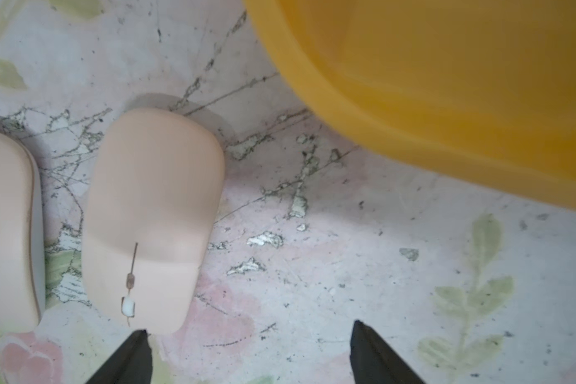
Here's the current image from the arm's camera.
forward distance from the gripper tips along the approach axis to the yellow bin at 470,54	5.4 cm
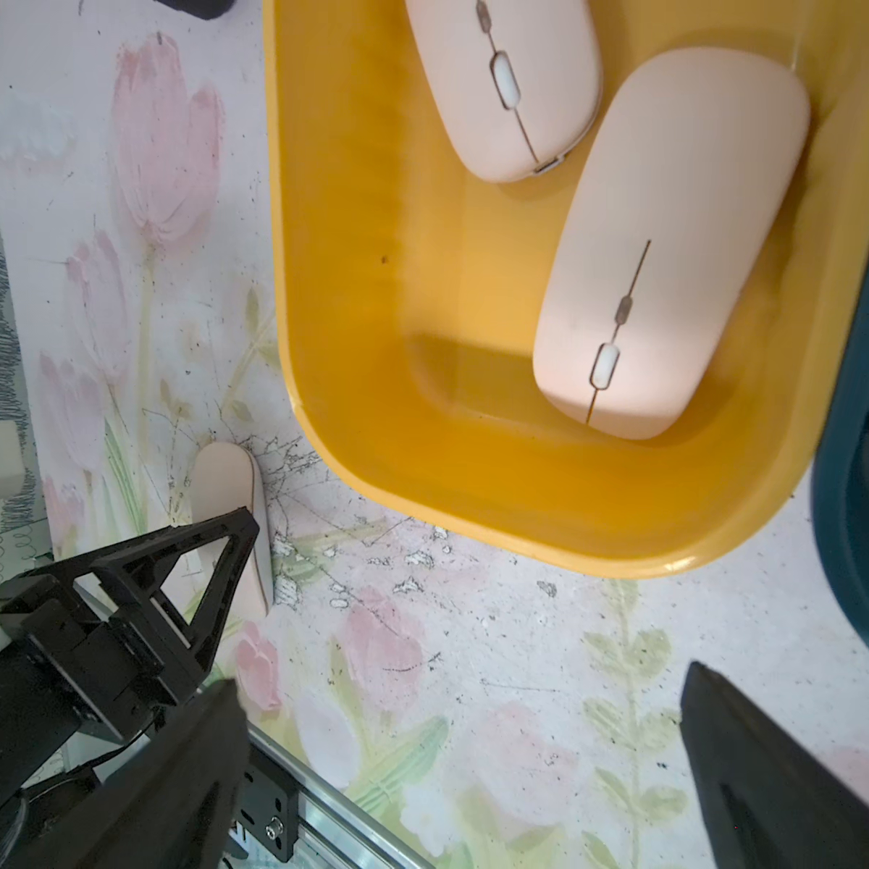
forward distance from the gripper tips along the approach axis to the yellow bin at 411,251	15.6 cm
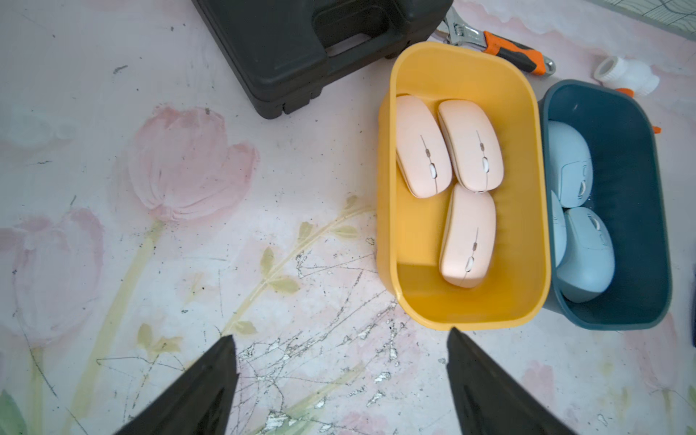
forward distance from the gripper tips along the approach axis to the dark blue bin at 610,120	25.7 cm
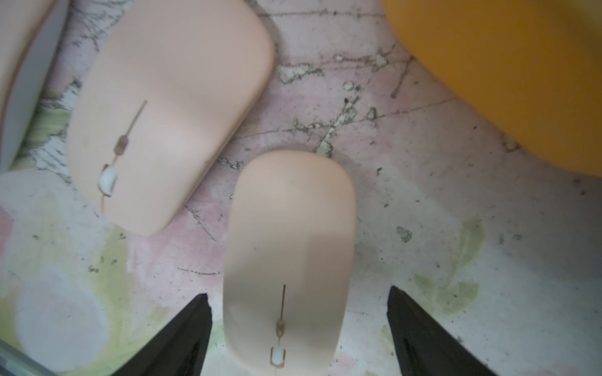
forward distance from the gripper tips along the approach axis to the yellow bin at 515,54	4.3 cm
